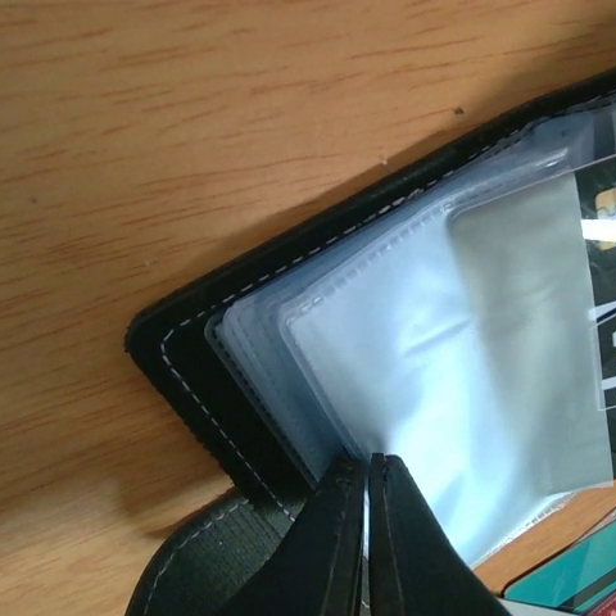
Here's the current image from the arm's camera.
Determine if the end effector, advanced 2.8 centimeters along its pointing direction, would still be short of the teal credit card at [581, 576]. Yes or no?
Yes.
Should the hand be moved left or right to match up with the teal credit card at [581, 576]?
right
